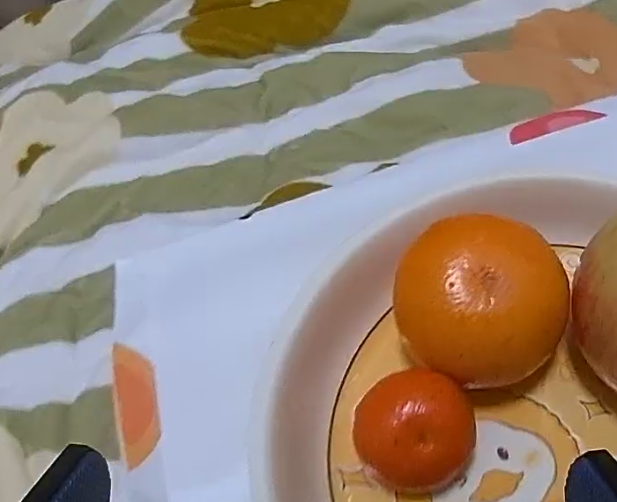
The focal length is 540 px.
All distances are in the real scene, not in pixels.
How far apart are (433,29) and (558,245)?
0.54 metres

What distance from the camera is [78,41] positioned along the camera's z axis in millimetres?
893

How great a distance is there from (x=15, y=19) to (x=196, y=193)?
0.78 metres

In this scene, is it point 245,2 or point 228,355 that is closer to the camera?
point 228,355

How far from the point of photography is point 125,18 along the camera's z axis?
0.86 m

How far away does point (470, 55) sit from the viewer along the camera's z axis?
60.8cm

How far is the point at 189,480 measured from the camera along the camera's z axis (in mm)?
182

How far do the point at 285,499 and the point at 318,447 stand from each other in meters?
0.03

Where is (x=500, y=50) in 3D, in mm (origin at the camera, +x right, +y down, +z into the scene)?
(231, -251, 608)

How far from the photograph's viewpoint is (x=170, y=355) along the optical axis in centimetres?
22.1

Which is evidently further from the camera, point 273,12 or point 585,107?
point 273,12

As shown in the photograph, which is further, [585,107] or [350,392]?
[585,107]

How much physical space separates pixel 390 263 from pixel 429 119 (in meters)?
0.39

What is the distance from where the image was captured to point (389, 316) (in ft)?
0.65

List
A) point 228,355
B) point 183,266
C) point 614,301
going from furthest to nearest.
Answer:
1. point 183,266
2. point 228,355
3. point 614,301

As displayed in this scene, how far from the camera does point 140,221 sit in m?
0.57

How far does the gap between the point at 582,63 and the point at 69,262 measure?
2.070 feet

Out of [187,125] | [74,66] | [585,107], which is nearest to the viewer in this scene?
[585,107]

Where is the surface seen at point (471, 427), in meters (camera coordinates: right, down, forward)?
(0.047, 0.051, 0.147)

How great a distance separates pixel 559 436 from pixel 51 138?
0.71m

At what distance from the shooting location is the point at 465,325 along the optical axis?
0.504ft

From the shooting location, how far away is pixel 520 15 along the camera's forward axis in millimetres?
636

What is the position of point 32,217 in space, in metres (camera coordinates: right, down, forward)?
(-0.341, -0.047, 0.609)
